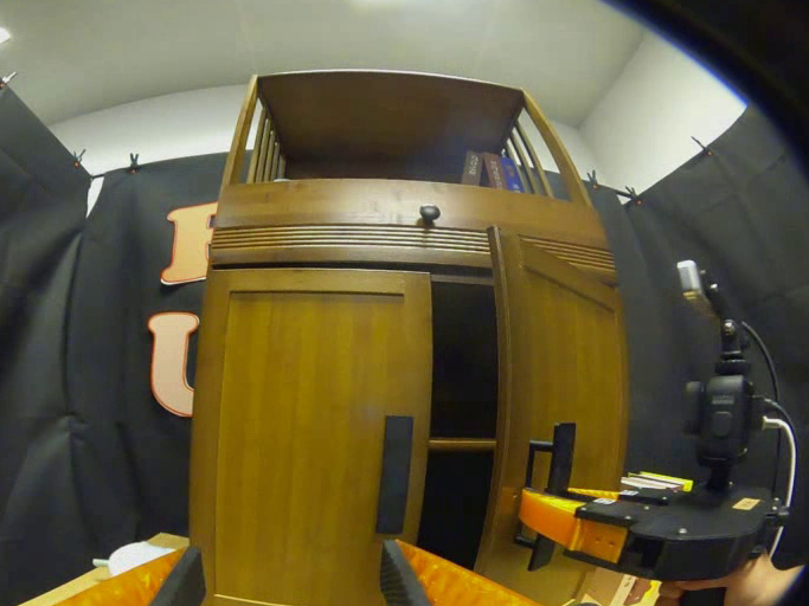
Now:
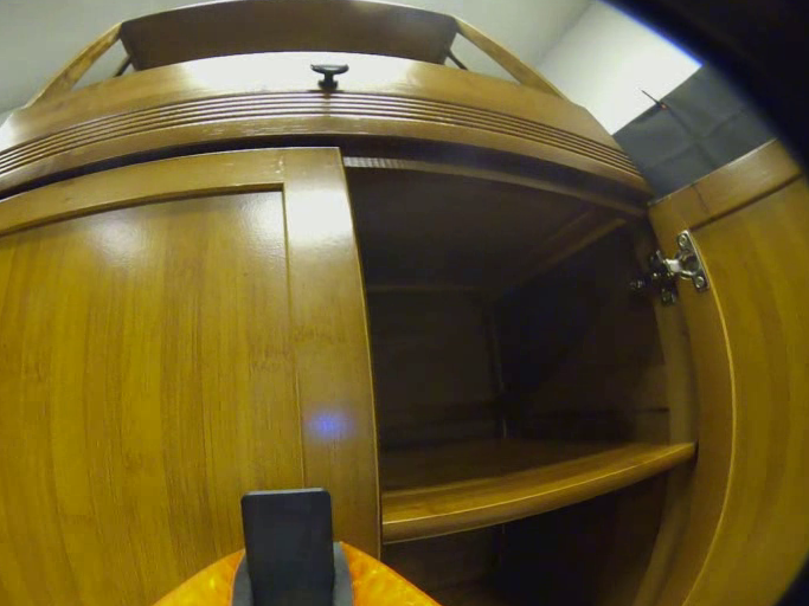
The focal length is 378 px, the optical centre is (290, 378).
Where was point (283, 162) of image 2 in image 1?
[403, 280]
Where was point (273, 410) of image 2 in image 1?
[391, 390]
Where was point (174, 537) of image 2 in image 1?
[345, 438]
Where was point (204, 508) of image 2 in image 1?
[360, 426]
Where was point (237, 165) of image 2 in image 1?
[380, 279]
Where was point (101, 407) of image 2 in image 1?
[322, 383]
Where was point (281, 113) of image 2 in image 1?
[403, 246]
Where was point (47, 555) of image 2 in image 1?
[278, 449]
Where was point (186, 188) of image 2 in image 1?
[360, 290]
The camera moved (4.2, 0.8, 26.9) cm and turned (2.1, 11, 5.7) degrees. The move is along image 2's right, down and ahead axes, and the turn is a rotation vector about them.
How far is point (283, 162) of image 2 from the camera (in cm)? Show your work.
Match in image 1: (403, 280)
Lens distortion: too large to triangulate
Estimated depth ≈ 17.3 cm
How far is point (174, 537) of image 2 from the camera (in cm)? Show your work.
Match in image 1: (345, 438)
Lens distortion: too large to triangulate
Estimated depth ≈ 15.3 cm
